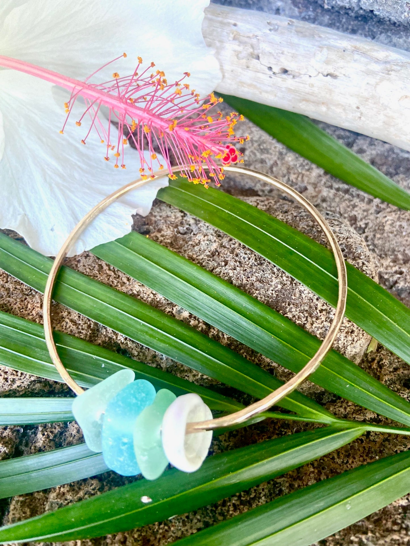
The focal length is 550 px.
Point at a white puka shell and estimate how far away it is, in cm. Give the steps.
Pixel: (177, 436)
Edges: (185, 471), (187, 394)
Size in pixels = sqrt((187 - 185)^2 + (471 - 394)^2) = 77 px
Real size ≈ 1.6 cm
Distance = focal length * real size / size in pixels = 550 * 1.6 / 77 = 11.4 cm
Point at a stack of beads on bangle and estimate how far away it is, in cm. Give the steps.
Pixel: (141, 426)
Edges: (73, 404), (208, 448)
Size in pixels = sqrt((208 - 73)^2 + (448 - 404)^2) = 142 px
Real size ≈ 3.0 cm
Distance = focal length * real size / size in pixels = 550 * 3.0 / 142 = 11.6 cm
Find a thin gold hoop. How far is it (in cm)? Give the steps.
Pixel: (272, 396)
Edges: (47, 282), (342, 319)
Size in pixels = sqrt((342 - 47)^2 + (319 - 282)^2) = 297 px
Real size ≈ 7.2 cm
Distance = focal length * real size / size in pixels = 550 * 7.2 / 297 = 13.3 cm
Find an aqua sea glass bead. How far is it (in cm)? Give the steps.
Pixel: (124, 426)
Edges: (114, 469), (137, 380)
Size in pixels = sqrt((137 - 114)^2 + (469 - 380)^2) = 92 px
Real size ≈ 2.0 cm
Distance = focal length * real size / size in pixels = 550 * 2.0 / 92 = 12.0 cm
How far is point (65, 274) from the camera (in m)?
0.149
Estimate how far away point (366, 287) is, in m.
0.142
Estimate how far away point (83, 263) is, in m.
0.154
